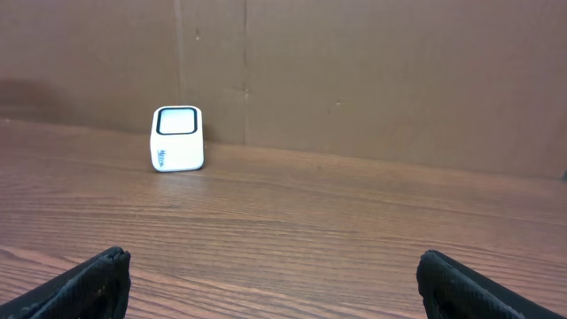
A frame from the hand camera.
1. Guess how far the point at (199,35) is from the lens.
57.3 cm.
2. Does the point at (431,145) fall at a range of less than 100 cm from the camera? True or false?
True.
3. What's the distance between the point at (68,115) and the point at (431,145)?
85.3 cm.
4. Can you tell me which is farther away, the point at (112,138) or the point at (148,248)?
The point at (112,138).
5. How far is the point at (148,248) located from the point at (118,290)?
28.8 cm.
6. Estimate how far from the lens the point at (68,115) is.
71.1 cm.
